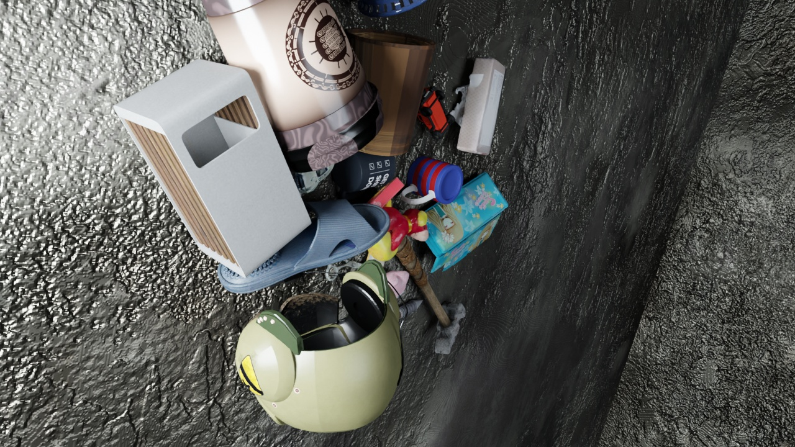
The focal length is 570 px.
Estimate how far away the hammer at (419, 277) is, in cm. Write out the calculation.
Edge pixels: (404, 238), (450, 352)
Physical span across the line of sight ~ 25.5 cm
Apparent span = sqrt((450 - 404)**2 + (352 - 238)**2) = 123 px
Distance from the camera = focal length * physical span / apparent span = 570 * 25.5 / 123 = 118.2 cm
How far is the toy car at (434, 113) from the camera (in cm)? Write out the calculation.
Edge pixels: (425, 88), (442, 137)
Physical span across the line of sight ~ 9.4 cm
Apparent span = sqrt((442 - 425)**2 + (137 - 88)**2) = 52 px
Distance from the camera = focal length * physical span / apparent span = 570 * 9.4 / 52 = 103.0 cm
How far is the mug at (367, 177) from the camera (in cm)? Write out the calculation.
Edge pixels: (333, 181), (396, 160)
Physical span across the line of sight ~ 10.9 cm
Apparent span = sqrt((396 - 333)**2 + (181 - 160)**2) = 66 px
Distance from the camera = focal length * physical span / apparent span = 570 * 10.9 / 66 = 94.1 cm
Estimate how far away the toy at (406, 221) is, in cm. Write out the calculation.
Edge pixels: (367, 257), (424, 212)
Physical span across the line of sight ~ 12.9 cm
Apparent span = sqrt((424 - 367)**2 + (257 - 212)**2) = 73 px
Distance from the camera = focal length * physical span / apparent span = 570 * 12.9 / 73 = 100.7 cm
